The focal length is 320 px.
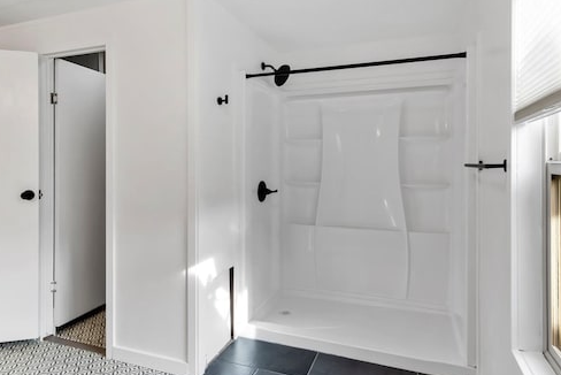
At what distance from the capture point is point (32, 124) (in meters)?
2.19

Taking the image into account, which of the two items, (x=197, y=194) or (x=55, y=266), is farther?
(x=55, y=266)

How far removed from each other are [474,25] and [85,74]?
9.17ft

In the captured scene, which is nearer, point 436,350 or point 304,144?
point 436,350

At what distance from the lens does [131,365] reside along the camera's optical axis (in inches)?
80.1

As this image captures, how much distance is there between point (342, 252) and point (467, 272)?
118 centimetres

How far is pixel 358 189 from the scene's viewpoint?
2.78 meters

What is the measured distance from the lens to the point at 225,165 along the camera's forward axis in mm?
2111

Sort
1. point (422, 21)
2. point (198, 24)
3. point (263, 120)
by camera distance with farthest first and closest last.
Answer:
point (263, 120)
point (422, 21)
point (198, 24)

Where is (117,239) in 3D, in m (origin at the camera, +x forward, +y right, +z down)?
(2.02, -1.00, 0.32)

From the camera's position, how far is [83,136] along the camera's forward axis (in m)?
2.59

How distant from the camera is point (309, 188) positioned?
9.84ft

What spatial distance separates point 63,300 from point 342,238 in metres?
2.25

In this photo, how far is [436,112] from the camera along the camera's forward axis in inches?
101

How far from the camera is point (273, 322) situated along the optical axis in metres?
2.45

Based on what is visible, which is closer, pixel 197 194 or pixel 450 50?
pixel 197 194

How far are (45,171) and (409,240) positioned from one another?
2861mm

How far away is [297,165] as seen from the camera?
300cm

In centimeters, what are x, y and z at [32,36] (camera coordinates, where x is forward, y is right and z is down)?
(219, -172, -105)

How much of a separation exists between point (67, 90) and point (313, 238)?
7.68ft

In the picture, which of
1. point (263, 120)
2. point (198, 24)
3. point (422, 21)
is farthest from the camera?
point (263, 120)

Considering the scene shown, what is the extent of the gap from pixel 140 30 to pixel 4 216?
1.55 m

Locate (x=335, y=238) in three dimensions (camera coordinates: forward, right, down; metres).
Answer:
(2.91, 0.50, 0.45)
